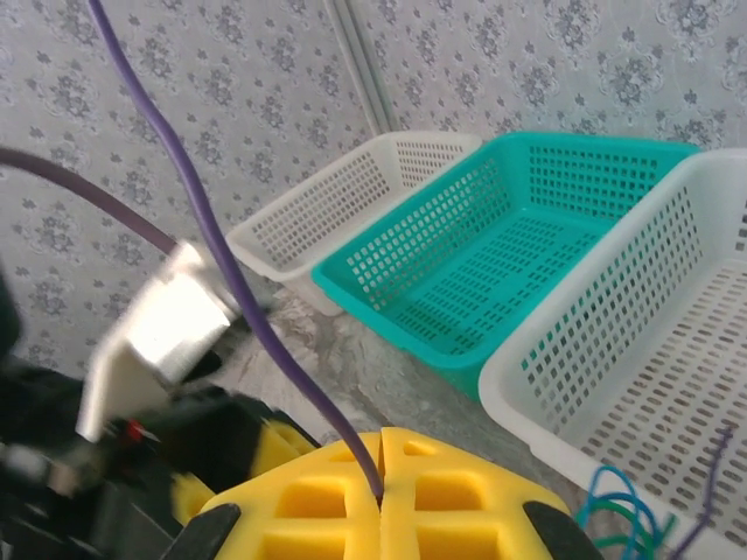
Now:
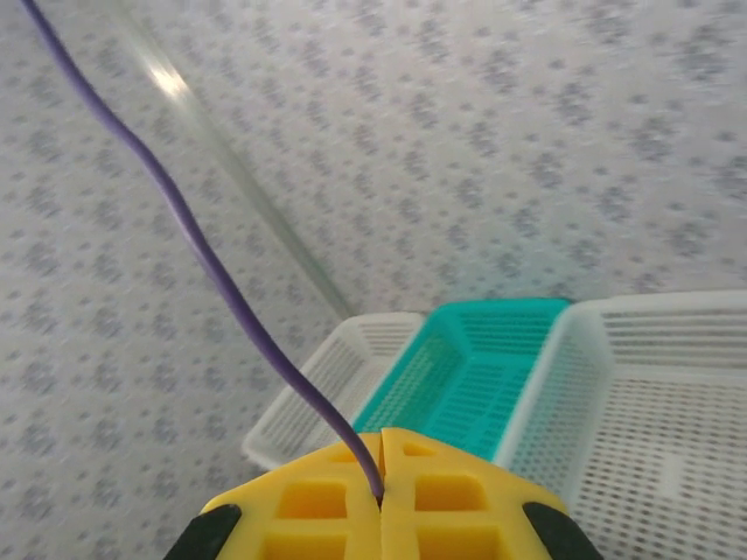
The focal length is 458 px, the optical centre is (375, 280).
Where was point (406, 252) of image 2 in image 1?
[488, 44]
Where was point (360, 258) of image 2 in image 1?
[423, 47]
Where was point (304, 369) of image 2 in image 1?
[318, 174]
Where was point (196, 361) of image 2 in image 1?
[191, 117]
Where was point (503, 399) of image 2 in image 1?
[552, 261]
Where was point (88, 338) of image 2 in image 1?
[51, 33]
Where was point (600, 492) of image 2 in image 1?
[660, 392]
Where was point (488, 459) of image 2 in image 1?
[513, 319]
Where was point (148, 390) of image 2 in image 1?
[124, 131]
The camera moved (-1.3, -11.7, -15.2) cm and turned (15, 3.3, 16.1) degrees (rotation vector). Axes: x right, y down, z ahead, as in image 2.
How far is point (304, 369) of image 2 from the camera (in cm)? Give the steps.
Same point in image 1: (318, 174)
Lens distortion: small
With the camera's turn undone = (318, 174) rotated by (-15, -3.3, -16.1) degrees = (282, 317)
Shift in y = 317 - 369 = -52 px
Pixels from centre = 317 - 280 = 37 px
Depth = (focal length · move down - pixels from centre · move ahead) / shift = (458 · (-11.7) - 37 · (-15.2)) / (-52) = (-5358.6 - (-562.4)) / (-52) = -4796.2 / (-52) = 92.2 cm
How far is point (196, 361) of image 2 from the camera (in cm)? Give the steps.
Same point in image 1: (191, 117)
Lens distortion: small
With the camera's turn undone = (191, 117) rotated by (-15, -3.3, -16.1) degrees = (147, 298)
Shift in y = 298 - 361 = -63 px
Pixels from centre = 298 - 280 = 18 px
Depth = (focal length · move down - pixels from centre · move ahead) / shift = (458 · (-11.7) - 18 · (-15.2)) / (-63) = (-5358.6 - (-273.6)) / (-63) = -5085 / (-63) = 80.7 cm
